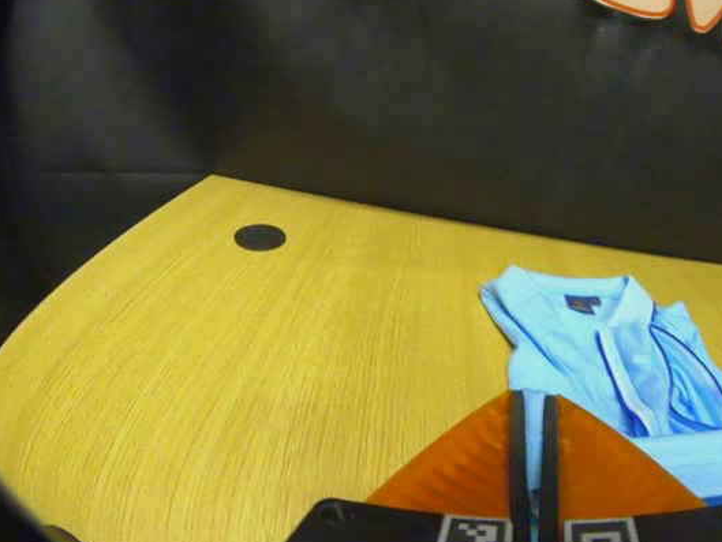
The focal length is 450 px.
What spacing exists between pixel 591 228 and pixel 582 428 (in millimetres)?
447

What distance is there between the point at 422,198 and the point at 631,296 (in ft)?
0.886

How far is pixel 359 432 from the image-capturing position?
0.257 m

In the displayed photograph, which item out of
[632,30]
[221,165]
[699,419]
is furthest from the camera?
[221,165]

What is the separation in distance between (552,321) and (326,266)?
0.706 ft

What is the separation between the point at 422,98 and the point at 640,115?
0.819 ft

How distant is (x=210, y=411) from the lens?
0.261 meters

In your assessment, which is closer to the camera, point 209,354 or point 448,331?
point 209,354

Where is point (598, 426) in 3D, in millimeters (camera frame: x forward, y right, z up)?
(109, 65, -55)

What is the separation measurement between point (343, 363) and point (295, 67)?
14.07 inches

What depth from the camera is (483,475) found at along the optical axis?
0.095 metres

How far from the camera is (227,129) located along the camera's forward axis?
508 mm

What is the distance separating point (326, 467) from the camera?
0.762 ft

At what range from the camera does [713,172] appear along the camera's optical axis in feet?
1.284

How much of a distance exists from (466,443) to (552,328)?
260mm

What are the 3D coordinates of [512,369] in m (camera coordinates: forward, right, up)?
(0.304, 0.107, -0.085)

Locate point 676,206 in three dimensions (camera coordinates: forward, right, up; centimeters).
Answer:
(43.3, 38.6, 8.7)

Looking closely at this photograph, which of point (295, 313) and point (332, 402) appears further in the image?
point (295, 313)

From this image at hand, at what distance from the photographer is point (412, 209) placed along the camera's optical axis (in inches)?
20.59

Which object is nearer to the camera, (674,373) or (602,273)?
(674,373)

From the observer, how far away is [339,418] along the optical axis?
26.5cm

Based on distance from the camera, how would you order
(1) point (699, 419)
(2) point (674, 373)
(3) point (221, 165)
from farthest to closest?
(3) point (221, 165)
(2) point (674, 373)
(1) point (699, 419)

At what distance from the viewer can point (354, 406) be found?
10.84 inches
